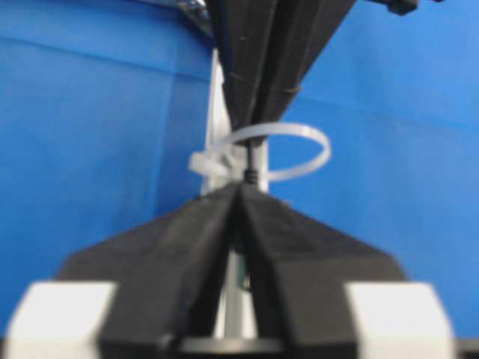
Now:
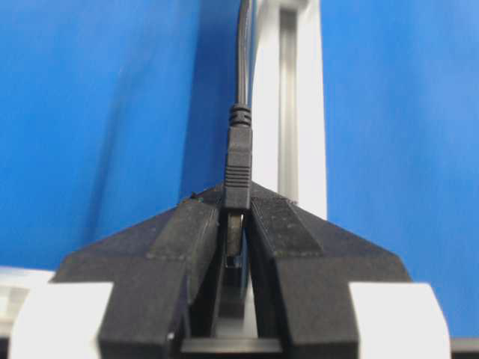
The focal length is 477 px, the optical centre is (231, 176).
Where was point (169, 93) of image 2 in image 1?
hidden
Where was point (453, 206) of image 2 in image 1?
out of view
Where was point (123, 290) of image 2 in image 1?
on the gripper
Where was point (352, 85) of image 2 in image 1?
hidden
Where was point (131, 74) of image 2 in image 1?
hidden
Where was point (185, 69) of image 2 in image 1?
hidden
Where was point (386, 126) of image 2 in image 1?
hidden
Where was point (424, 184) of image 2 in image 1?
out of view
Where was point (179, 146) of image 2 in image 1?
hidden
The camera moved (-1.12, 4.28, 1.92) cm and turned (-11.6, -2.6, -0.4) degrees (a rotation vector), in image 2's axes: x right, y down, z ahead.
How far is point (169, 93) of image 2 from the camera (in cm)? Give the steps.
Same point in image 1: hidden, so can't triangulate
Depth ≈ 21.2 cm
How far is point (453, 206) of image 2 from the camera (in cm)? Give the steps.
Same point in image 1: out of view, so can't triangulate
Depth ≈ 21.6 cm
